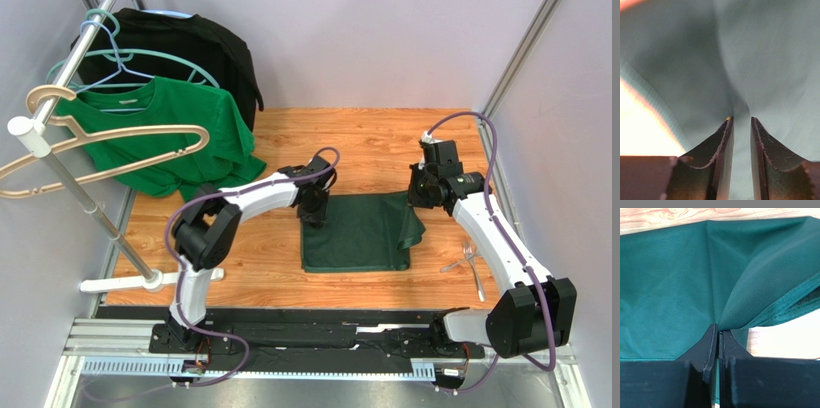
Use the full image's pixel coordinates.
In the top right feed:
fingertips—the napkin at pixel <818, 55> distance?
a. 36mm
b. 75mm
b
